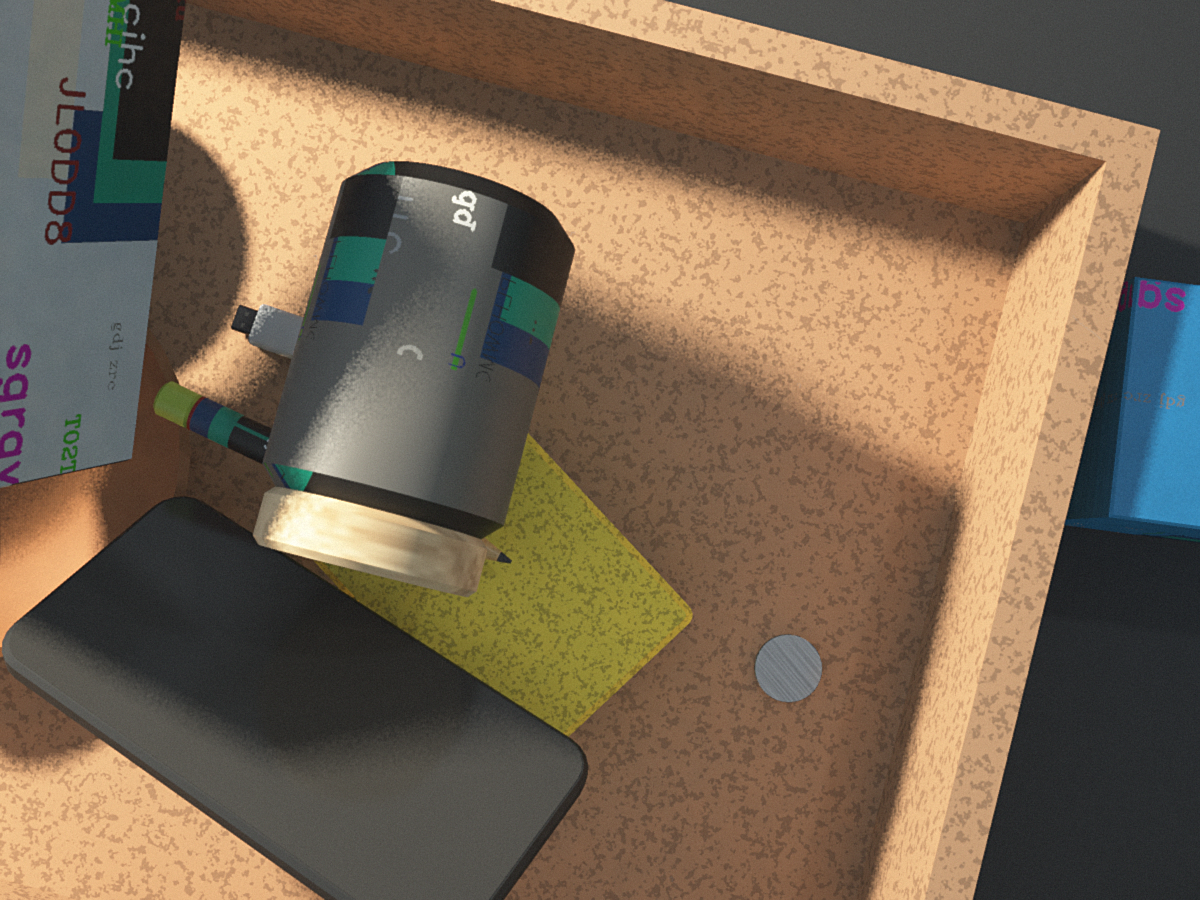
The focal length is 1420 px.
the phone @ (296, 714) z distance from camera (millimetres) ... 371
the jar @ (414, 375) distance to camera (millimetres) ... 336
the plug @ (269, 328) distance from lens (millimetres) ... 435
